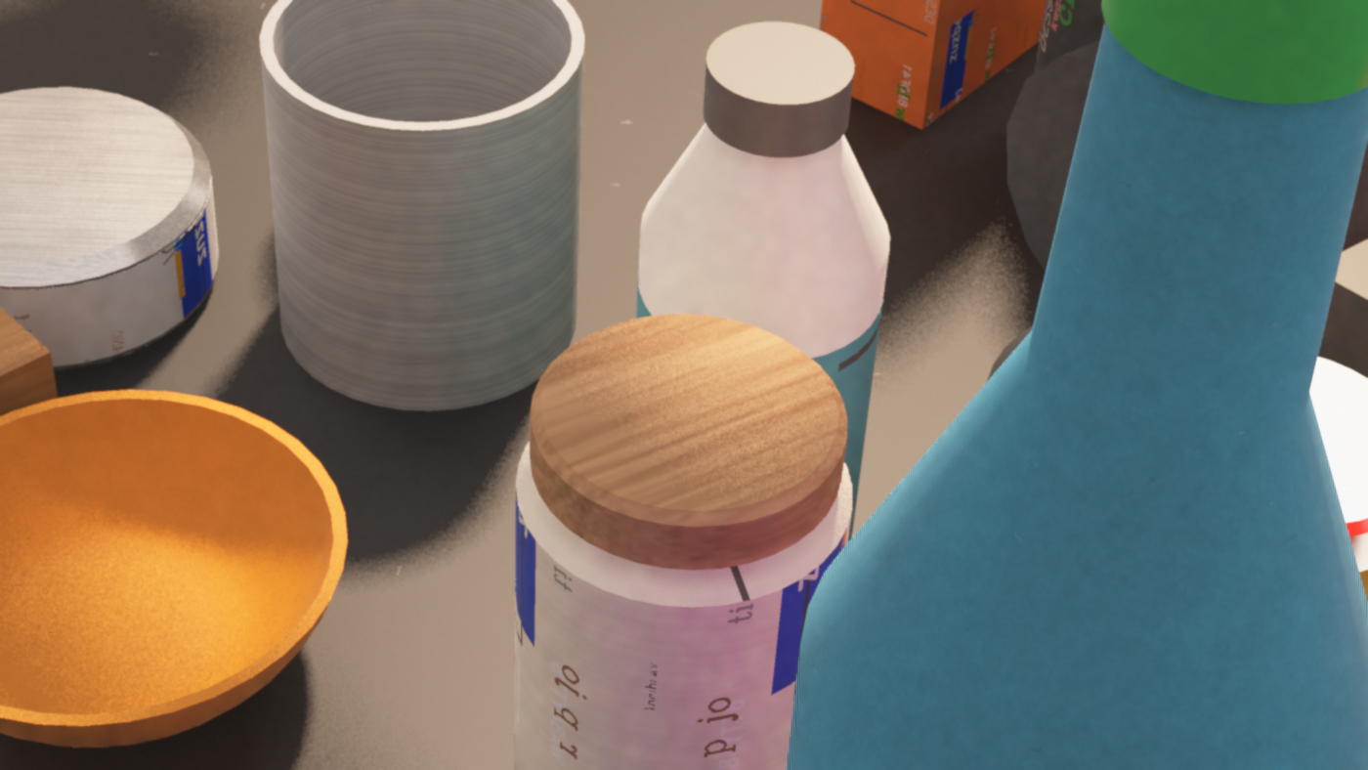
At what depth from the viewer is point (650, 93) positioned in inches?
29.12

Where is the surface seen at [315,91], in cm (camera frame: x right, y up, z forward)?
(-9.5, 7.5, 63.4)

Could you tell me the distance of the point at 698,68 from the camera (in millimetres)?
751

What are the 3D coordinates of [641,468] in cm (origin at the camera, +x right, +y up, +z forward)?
(-0.8, -1.5, 45.1)

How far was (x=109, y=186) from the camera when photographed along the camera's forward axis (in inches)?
24.95

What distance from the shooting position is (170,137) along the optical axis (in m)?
0.651

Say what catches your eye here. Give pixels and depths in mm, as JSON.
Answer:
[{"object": "jar", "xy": [672, 545], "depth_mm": 446}, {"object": "bowl", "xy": [153, 563], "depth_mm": 576}]

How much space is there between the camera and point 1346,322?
24.84 inches

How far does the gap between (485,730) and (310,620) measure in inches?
1.92

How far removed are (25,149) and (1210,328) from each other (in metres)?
0.450

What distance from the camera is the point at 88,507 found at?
0.580 m

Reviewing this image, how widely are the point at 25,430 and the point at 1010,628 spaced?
34.8cm

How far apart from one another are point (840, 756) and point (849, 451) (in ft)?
0.819

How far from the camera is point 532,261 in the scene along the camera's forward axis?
611mm

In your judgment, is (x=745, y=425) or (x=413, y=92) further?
(x=413, y=92)

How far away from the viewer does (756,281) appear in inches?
19.94

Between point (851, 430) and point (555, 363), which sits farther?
point (851, 430)

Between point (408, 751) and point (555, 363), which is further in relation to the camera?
point (408, 751)
